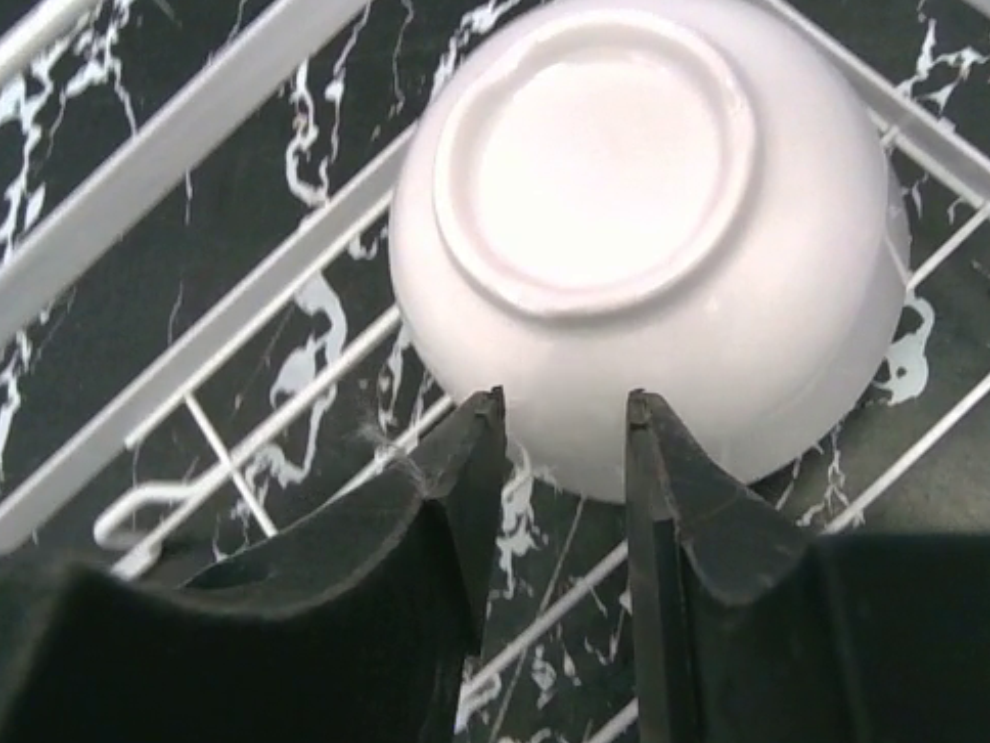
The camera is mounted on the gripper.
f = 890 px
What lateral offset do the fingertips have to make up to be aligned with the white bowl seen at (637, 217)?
1.4 cm to the right
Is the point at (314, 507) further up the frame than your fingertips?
no
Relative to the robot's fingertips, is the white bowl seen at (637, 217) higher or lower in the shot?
higher
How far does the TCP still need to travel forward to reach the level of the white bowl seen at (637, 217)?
2.5 cm
